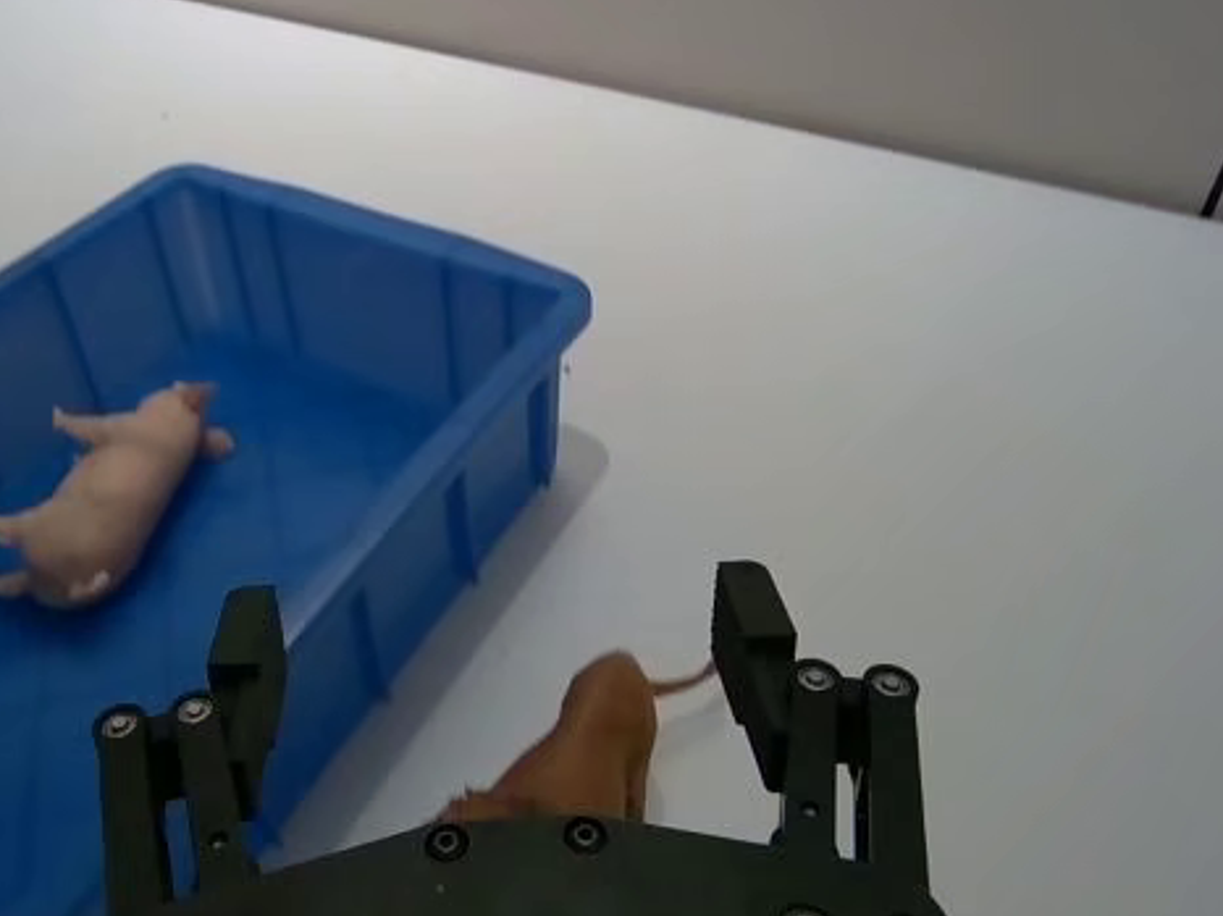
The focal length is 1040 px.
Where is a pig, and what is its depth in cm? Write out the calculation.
Location: (85, 536)
Endpoints: (0, 597), (185, 383)
Size in pixels = √((185 - 0)² + (597 - 383)²) = 283 px
Actual size ≈ 8.8 cm
Distance from the camera = focal length × actual size / size in pixels = 1040 × 8.8 / 283 = 32.3 cm
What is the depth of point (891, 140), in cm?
51.9
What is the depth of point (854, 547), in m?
0.324
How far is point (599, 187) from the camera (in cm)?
49.6
